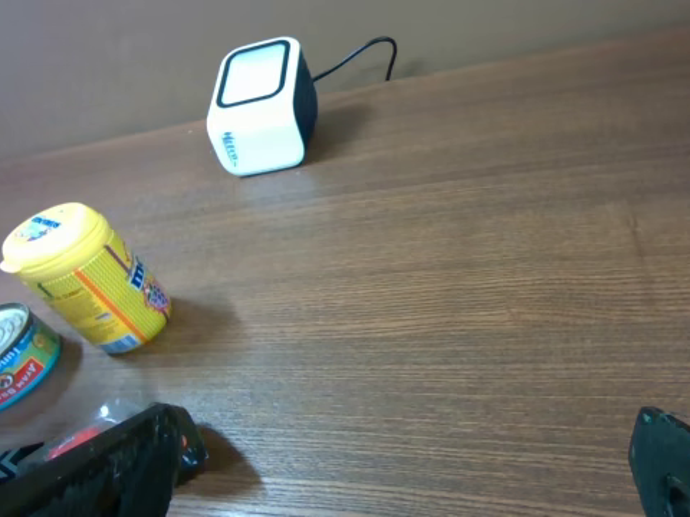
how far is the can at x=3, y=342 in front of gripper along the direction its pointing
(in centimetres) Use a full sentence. The fingertips would come level with the can at x=3, y=342 after a forward move of 17.8 centimetres.
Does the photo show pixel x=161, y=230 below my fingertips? No.
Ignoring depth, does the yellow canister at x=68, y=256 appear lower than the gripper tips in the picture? No.
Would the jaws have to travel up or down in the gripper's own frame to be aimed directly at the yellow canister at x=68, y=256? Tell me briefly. Move the gripper down.
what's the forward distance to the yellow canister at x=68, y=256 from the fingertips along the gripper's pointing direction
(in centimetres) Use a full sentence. In the pointing direction, the distance still to close between the jaws and the yellow canister at x=68, y=256 is 16.6 centimetres.
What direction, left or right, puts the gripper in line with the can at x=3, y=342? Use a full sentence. Relative to the gripper, the can at x=3, y=342 is on the left.
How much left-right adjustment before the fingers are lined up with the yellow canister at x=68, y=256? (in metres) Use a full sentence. The TCP must translate sideways to align with the yellow canister at x=68, y=256, by 0.194 metres left.
